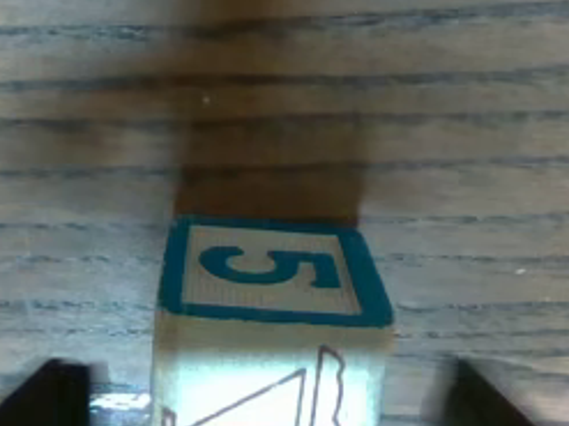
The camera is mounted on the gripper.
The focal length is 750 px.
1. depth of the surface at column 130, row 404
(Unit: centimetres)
about 13.1 cm
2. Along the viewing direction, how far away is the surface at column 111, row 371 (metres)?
about 0.128 m
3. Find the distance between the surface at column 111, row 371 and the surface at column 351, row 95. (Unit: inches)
about 2.4 in
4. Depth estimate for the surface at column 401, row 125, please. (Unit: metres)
about 0.114 m
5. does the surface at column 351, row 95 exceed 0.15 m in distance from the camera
no
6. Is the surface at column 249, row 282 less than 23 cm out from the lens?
yes
